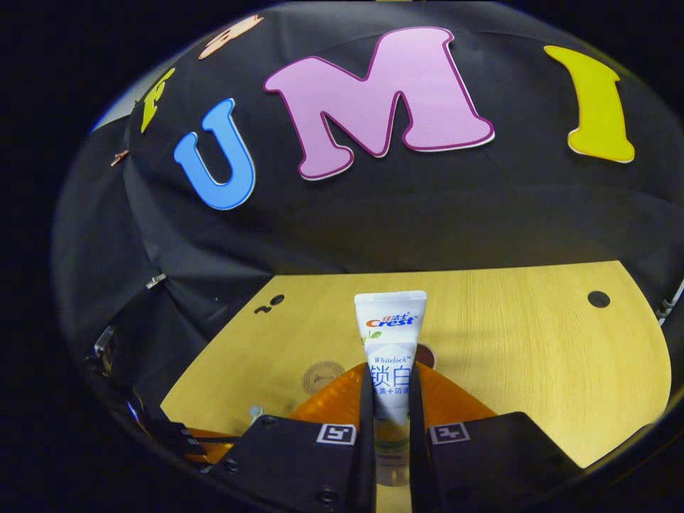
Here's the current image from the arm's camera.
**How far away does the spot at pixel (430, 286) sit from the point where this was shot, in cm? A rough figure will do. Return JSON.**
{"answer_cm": 49}

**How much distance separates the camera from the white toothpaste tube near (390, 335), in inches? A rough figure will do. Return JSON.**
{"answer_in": 5}

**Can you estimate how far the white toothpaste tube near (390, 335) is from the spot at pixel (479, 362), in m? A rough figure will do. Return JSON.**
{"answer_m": 0.26}

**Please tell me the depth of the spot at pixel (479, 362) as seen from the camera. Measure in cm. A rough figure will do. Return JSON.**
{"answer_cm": 27}

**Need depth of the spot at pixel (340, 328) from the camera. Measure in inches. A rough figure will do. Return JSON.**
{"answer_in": 19}

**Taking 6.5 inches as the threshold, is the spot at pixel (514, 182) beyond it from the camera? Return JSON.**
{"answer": true}

